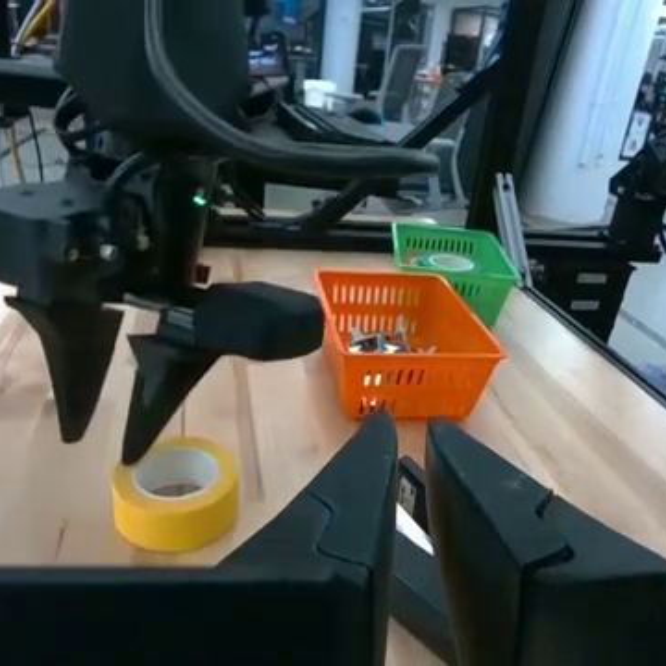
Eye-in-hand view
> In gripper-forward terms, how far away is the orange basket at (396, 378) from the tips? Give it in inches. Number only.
10.2
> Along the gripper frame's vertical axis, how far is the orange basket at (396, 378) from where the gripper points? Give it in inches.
down: 4.0
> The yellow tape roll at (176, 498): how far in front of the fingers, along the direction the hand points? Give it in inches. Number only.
5.9
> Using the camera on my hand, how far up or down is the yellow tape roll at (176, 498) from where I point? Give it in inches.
down: 4.6
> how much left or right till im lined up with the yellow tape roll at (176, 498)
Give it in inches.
left: 3.9
